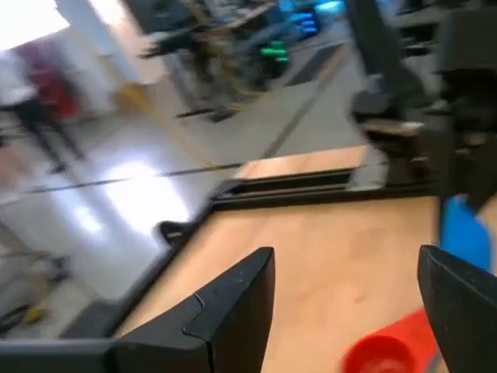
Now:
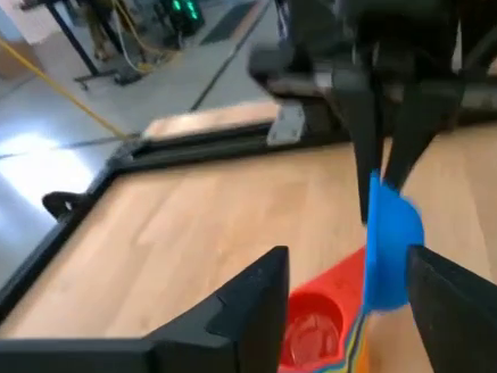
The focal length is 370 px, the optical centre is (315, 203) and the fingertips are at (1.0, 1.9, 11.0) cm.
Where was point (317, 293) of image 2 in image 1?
[392, 339]
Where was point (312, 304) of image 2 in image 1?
[387, 349]
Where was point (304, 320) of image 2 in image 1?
[378, 363]
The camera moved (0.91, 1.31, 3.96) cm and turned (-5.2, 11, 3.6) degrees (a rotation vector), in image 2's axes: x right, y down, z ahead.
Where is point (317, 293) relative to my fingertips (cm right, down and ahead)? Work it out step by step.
In image 1: (392, 339)
Lens distortion: small
Corrected for the turn = (392, 339) rotated by (5.2, -11, -3.6) degrees = (326, 297)
Parallax in x = 326 - 317 = 9 px, too small to triangulate
Depth by eye ≈ 26.2 cm
Right of the camera = (x - centre x) · depth / focal length = (317 - 315) · 26.2 / 370 = 0.1 cm
Down from the camera = (y - centre y) · depth / focal length = (293 - 203) · 26.2 / 370 = 6.4 cm
Offset = (right, down, depth) - fingertips = (0.1, 6.4, 26.2) - (1.0, 1.9, 11.0) = (-0.9, 4.5, 15.2) cm
Between the fingers? no
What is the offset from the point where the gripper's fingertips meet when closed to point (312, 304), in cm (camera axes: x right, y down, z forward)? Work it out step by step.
In image 1: (387, 349)
Lens distortion: small, but the point shifts too little to triangulate reliably
Depth by eye ≈ 26.4 cm
Right of the camera = (x - centre x) · depth / focal length = (312 - 315) · 26.4 / 370 = -0.2 cm
Down from the camera = (y - centre y) · depth / focal length = (304 - 203) · 26.4 / 370 = 7.2 cm
Offset = (right, down, depth) - fingertips = (-0.2, 7.2, 26.4) - (1.0, 1.9, 11.0) = (-1.2, 5.3, 15.4) cm
Between the fingers? no
